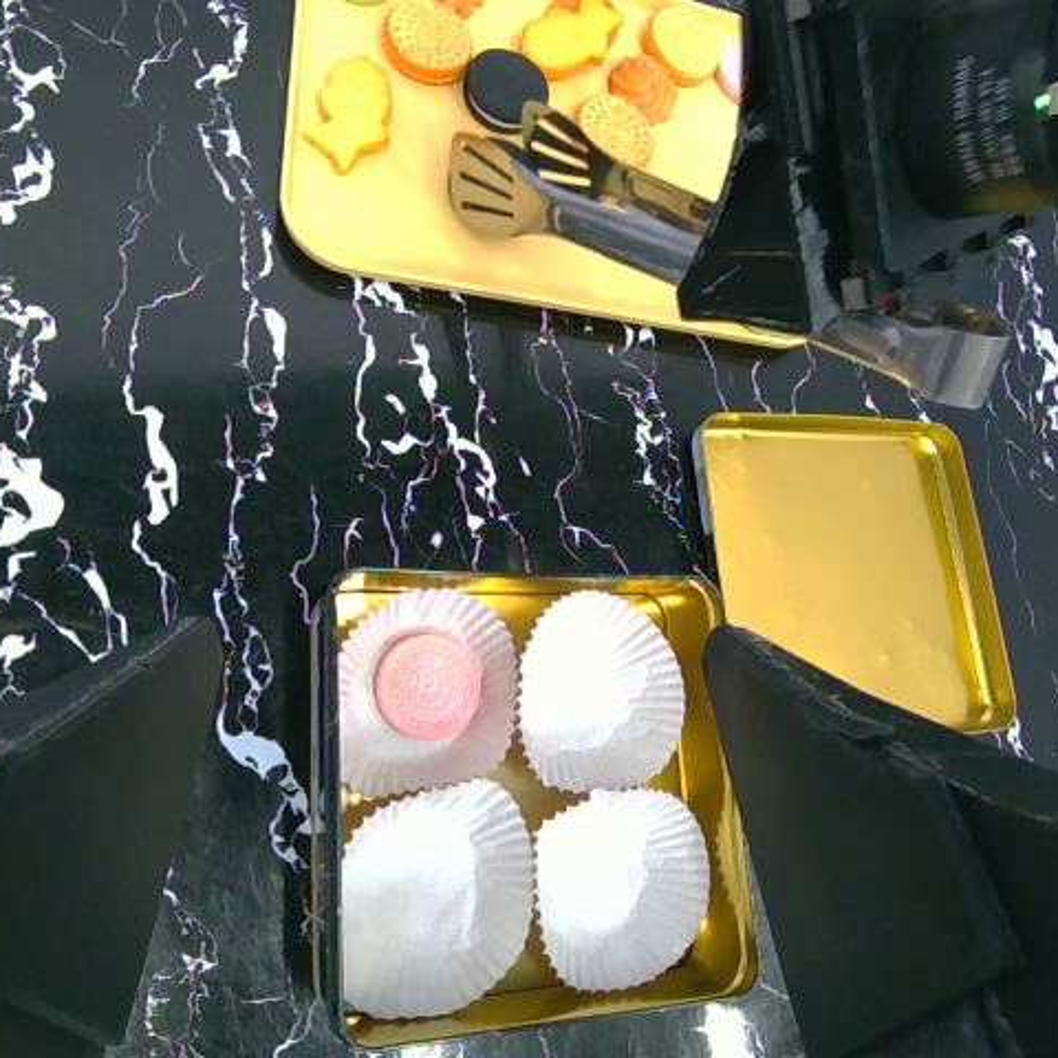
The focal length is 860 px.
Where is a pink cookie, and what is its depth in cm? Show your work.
Position in the image: (428, 673)
Edge pixels: (427, 633), (427, 739)
Size in pixels = 739 - 633 = 106 px
Physical size ≈ 4.4 cm
Depth = focal length * physical size / size in pixels = 860 * 4.4 / 106 = 35.7 cm
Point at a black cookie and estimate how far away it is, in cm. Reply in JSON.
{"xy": [501, 78], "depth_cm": 45.3}
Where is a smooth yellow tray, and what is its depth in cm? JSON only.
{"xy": [378, 221], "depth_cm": 42.3}
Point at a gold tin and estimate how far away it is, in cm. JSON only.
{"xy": [682, 605], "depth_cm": 38.7}
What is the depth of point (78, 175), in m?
0.386
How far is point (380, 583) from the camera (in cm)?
34.1
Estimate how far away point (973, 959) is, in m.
0.073
